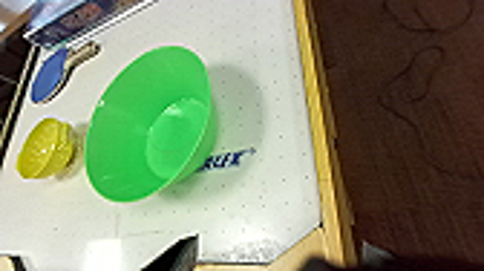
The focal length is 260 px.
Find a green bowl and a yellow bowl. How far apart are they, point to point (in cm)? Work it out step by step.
Green bowl: at (148, 122), depth ≈ 38.9 cm
Yellow bowl: at (44, 148), depth ≈ 47.1 cm
Offset in the image plane ≈ 22.2 cm
Depth offset = 47.1 - 38.9 = 8.2 cm
Distance = √(offset in the image plane² + depth offset²) = √(22.2² + 8.2²) = 23.7 cm
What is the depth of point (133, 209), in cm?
35.0
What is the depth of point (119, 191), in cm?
31.0
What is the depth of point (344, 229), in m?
0.237
